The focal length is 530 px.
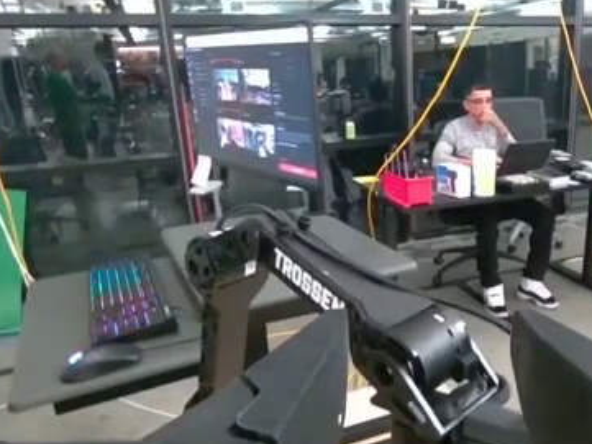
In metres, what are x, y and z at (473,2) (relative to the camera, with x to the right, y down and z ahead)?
(1.340, -1.667, 3.900)

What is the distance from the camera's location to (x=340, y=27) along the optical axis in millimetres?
3843

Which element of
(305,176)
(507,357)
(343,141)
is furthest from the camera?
(343,141)

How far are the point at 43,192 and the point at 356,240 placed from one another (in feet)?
9.770

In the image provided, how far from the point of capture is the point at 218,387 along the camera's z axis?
0.641 m

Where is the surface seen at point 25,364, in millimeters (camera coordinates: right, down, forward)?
(-485, 262, 1063)

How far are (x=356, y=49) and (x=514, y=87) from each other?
1354 mm

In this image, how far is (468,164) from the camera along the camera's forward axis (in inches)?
98.76

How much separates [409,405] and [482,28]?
13.759ft

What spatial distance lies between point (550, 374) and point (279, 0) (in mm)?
3959

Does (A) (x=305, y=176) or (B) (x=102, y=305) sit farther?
(B) (x=102, y=305)

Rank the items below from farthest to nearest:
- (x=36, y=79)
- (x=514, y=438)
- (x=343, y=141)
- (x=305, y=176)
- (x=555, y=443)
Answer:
1. (x=343, y=141)
2. (x=36, y=79)
3. (x=305, y=176)
4. (x=514, y=438)
5. (x=555, y=443)

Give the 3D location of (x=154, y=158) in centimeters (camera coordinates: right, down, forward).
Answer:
(-92.0, -42.7, 381.3)

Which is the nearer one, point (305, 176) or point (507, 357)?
point (305, 176)

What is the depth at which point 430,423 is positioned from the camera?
1.110ft

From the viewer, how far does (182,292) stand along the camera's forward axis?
1.308 meters

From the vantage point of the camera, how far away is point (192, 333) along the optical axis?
111.5cm

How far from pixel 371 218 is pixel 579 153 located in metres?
2.335

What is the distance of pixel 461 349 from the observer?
375 mm

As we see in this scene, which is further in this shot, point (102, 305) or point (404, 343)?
point (102, 305)

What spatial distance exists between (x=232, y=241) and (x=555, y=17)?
4470 millimetres

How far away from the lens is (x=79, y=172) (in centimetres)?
375.3

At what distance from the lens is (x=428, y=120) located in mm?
3950
